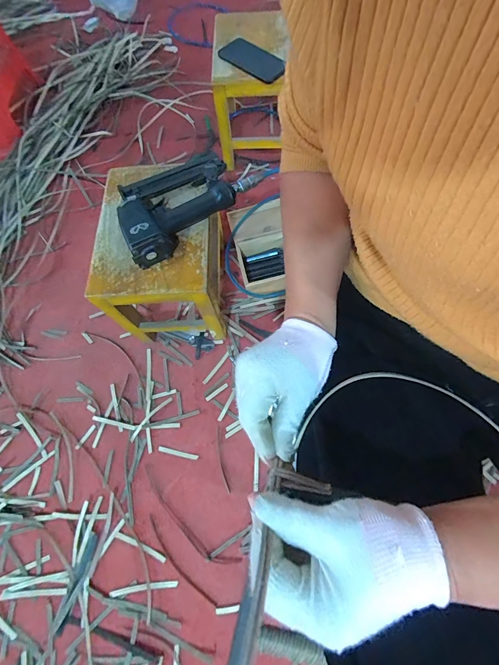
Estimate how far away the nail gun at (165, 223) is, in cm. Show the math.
Opposite edges: (121, 232), (232, 186)
Actual size ≈ 20.5 cm
Apparent size = sqrt((232 - 121)^2 + (232 - 186)^2) = 120 px
Focal length ≈ 330 px
Depth = focal length * actual size / apparent size = 330 * 20.5 / 120 = 56.4 cm
